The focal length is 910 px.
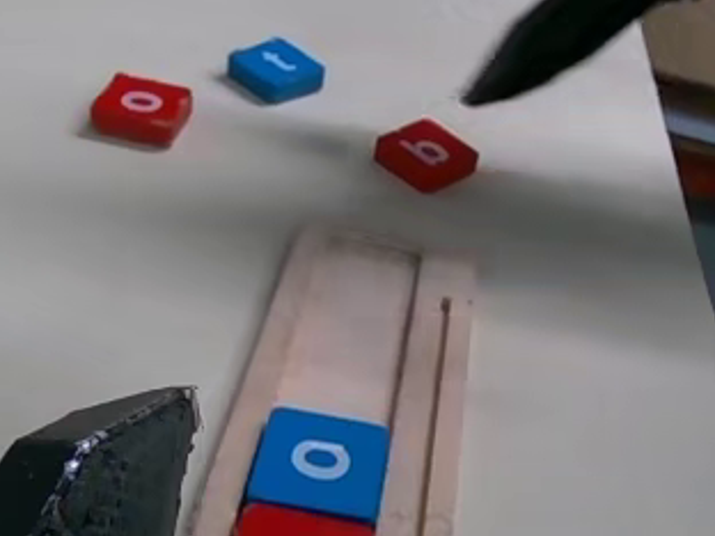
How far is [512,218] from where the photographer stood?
1.167 ft

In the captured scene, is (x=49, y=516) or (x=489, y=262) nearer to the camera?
(x=49, y=516)

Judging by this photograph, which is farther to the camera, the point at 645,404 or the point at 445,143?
the point at 445,143

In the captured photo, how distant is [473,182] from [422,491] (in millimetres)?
172

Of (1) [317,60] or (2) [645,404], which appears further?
(1) [317,60]

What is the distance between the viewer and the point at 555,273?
0.330m

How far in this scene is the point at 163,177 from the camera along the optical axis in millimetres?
340

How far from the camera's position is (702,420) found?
0.914ft

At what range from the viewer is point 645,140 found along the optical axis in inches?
17.00

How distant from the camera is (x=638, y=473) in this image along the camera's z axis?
255 millimetres

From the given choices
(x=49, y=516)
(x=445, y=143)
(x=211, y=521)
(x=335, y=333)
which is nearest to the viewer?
(x=49, y=516)

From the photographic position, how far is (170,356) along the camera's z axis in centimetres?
26.3

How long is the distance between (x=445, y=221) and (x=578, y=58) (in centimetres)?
8.9

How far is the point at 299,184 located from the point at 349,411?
0.402ft

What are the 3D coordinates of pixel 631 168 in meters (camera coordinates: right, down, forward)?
(0.124, -0.045, 0.407)

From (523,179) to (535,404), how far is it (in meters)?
0.137

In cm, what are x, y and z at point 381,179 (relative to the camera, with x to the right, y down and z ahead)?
(1.1, -3.4, 36.3)

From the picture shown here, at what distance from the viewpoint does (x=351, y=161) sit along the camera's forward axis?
37.1 centimetres

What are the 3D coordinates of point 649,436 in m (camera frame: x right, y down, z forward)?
(0.090, 0.052, 0.269)

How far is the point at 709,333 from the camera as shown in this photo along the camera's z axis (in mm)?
316

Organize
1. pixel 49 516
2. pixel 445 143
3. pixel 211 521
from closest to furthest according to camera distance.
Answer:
pixel 49 516, pixel 211 521, pixel 445 143

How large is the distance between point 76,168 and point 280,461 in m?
0.160

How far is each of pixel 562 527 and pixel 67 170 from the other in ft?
0.700
